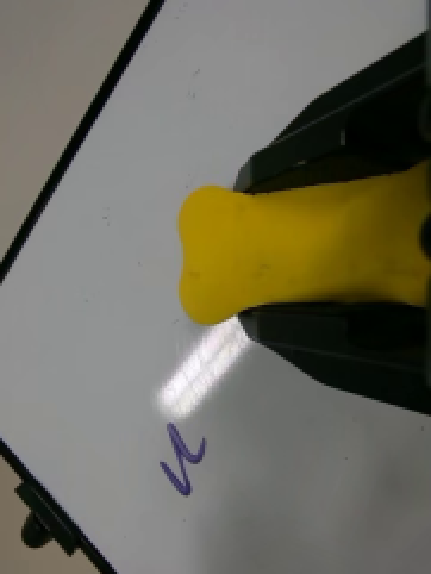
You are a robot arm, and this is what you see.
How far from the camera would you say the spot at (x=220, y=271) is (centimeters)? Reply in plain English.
8.6 cm or so.
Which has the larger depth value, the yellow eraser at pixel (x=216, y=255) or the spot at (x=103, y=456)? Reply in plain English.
The spot at (x=103, y=456) is further.
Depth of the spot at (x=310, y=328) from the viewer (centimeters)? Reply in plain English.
About 7.0 cm.
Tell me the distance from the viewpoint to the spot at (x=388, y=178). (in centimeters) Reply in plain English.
Roughly 7.0 cm.
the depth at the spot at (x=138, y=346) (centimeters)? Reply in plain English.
I'd estimate 11.9 cm.
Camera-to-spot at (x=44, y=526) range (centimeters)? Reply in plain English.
Maybe 12.7 cm.
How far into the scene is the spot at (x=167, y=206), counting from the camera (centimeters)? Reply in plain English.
Roughly 11.5 cm from the viewpoint.
